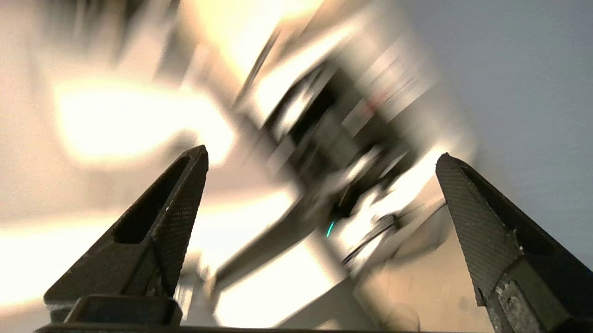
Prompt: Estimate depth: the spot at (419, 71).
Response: 23.4 cm

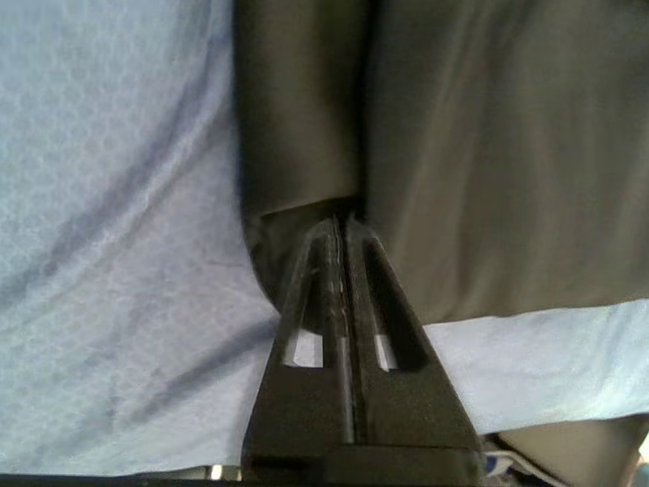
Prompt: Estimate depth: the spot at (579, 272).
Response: 32.9 cm

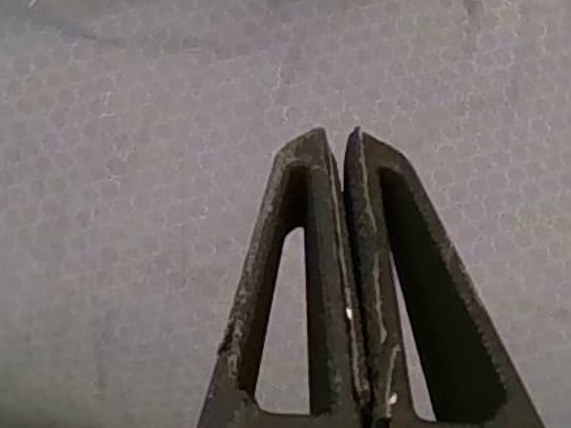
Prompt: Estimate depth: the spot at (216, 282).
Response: 30.5 cm

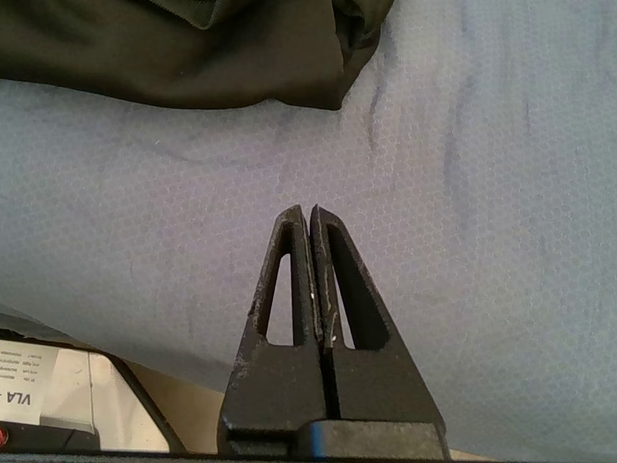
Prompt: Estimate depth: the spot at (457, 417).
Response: 33.0 cm

